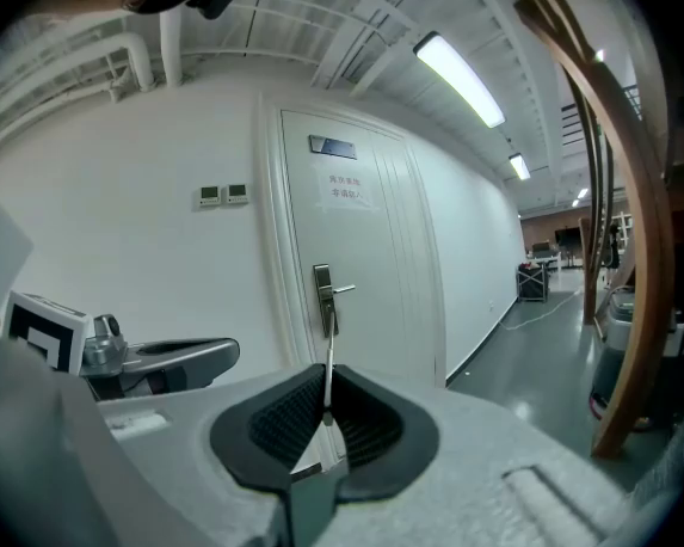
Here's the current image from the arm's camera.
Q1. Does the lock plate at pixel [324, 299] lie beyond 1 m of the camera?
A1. no

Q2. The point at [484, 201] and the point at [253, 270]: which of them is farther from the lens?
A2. the point at [484, 201]

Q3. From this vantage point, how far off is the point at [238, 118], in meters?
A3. around 0.602 m

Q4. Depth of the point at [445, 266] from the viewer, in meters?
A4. around 1.250 m

